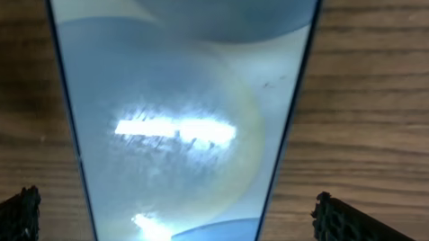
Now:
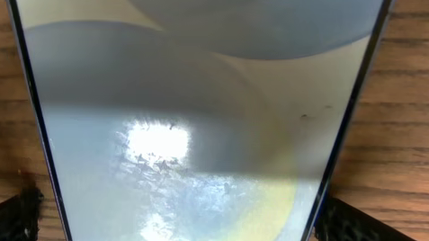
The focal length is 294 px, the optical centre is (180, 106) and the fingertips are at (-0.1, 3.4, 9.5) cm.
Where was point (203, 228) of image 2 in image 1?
[193, 180]
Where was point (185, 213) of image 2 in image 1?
[179, 171]
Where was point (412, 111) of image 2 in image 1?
[347, 81]
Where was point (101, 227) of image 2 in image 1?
[115, 192]
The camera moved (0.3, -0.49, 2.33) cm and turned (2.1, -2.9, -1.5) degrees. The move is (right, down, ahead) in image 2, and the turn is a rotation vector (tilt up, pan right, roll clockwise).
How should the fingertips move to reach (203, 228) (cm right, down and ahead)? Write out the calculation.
Same point in image 1: (193, 180)
Lens distortion: small
Corrected for the turn = (193, 180) rotated by (-2.1, 2.9, 1.5) degrees = (206, 192)
Parallax in y = 192 - 228 = -36 px
Pixels from centre = 192 - 106 = 86 px
Depth = (focal length * move down - pixels from centre * move ahead) / parallax = (294 * (-0.49) - 86 * 2.33) / (-36) = (-144.06 - 200.38) / (-36) = -344.44 / (-36) = 9.6 cm
Right of the camera = (x - centre x) * depth / focal length = (203 - 180) * 9.6 / 294 = 0.8 cm
Down from the camera = (y - centre y) * depth / focal length = (228 - 106) * 9.6 / 294 = 4.0 cm
From the fingertips = (right, down, depth) - fingertips = (0.8, 4.0, 9.6) - (-0.1, 3.4, 9.5) = (0.9, 0.6, 0.1) cm
Between the fingers? yes
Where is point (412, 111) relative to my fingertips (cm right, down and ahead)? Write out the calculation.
Same point in image 1: (347, 81)
Lens distortion: small
Corrected for the turn = (347, 81) rotated by (-2.1, 2.9, 1.5) degrees = (367, 96)
Parallax in x = 367 - 412 = -45 px
Pixels from centre = 367 - 180 = 187 px
Depth = (focal length * move right - pixels from centre * move ahead) / parallax = (294 * 0.3 - 187 * 2.33) / (-45) = (88.2 - 435.71) / (-45) = -347.51 / (-45) = 7.7 cm
Right of the camera = (x - centre x) * depth / focal length = (412 - 180) * 7.7 / 294 = 6.1 cm
Down from the camera = (y - centre y) * depth / focal length = (111 - 106) * 7.7 / 294 = 0.1 cm
From the fingertips = (right, down, depth) - fingertips = (6.1, 0.1, 7.7) - (-0.1, 3.4, 9.5) = (6.2, -3.3, -1.8) cm
Between the fingers? no
